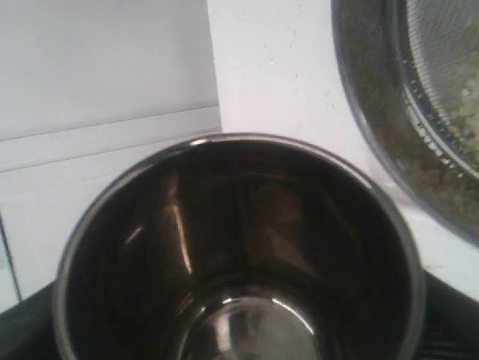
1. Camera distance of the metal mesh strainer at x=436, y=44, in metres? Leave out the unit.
0.202
